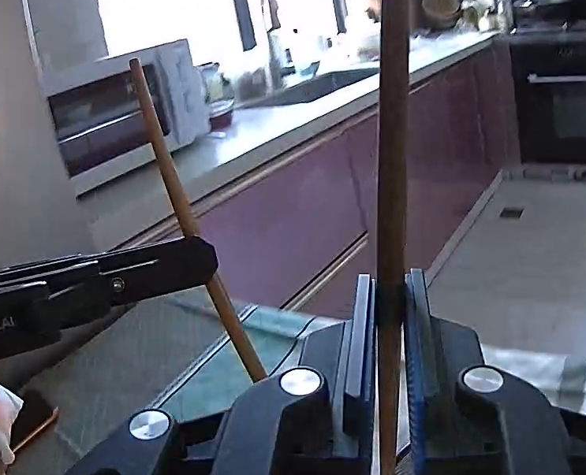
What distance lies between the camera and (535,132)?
7.107ft

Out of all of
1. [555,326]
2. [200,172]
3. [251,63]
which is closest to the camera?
[200,172]

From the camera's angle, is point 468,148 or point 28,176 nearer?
point 28,176

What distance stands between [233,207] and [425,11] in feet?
7.053

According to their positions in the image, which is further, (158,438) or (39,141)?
(39,141)

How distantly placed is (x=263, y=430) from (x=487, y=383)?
3.9cm

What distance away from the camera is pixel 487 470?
0.069 meters

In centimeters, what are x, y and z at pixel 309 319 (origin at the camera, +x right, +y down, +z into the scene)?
(1.7, 9.1, 53.2)

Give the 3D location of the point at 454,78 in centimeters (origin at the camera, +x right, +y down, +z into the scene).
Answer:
(64.4, -63.9, 179.9)

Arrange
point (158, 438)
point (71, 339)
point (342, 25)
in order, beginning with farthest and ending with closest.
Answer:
point (342, 25)
point (71, 339)
point (158, 438)

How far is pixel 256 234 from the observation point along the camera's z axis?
1017 mm

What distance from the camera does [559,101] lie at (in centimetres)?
201.0

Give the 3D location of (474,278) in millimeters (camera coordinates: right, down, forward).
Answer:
(674, 166, 1733)

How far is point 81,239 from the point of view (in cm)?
62.6

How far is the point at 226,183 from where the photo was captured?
3.100ft

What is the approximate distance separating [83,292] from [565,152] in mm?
2472

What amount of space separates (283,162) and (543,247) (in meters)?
1.244

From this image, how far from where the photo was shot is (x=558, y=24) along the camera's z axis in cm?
190.8

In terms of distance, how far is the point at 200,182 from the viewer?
887mm

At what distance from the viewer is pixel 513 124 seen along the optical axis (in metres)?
2.214

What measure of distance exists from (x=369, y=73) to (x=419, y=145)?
1.258 feet

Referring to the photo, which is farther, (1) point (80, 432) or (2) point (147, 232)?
(2) point (147, 232)

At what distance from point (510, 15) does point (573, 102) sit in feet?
2.156
